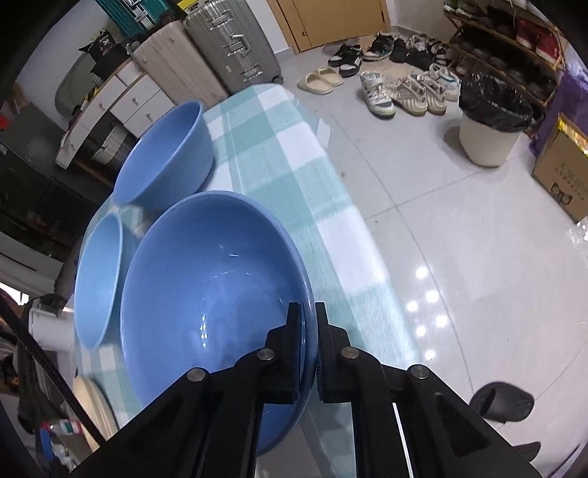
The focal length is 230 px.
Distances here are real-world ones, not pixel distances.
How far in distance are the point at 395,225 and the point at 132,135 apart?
175.6cm

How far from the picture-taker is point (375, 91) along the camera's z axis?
74.4cm

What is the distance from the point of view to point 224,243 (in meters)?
0.165

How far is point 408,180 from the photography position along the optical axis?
0.669 meters

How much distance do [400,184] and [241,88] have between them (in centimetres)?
110.8

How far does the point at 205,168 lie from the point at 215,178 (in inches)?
1.22

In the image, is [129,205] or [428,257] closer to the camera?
[129,205]

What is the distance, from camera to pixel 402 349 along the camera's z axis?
0.150m

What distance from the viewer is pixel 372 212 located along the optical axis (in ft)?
2.209

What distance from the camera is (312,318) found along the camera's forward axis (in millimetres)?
94

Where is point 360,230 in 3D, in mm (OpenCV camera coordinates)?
(49, -21, 192)

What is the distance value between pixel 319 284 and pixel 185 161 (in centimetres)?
18.6

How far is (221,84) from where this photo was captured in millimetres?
1006

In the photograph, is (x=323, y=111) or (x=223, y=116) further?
(x=323, y=111)

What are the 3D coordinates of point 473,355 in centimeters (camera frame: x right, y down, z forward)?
(46.7, 27.8, 44.6)

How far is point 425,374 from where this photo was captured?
61 mm

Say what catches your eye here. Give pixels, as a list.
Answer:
- white bin (489, 129)
- cardboard box (562, 173)

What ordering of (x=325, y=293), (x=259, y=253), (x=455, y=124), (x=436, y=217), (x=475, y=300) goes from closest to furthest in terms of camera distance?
1. (x=259, y=253)
2. (x=325, y=293)
3. (x=475, y=300)
4. (x=436, y=217)
5. (x=455, y=124)
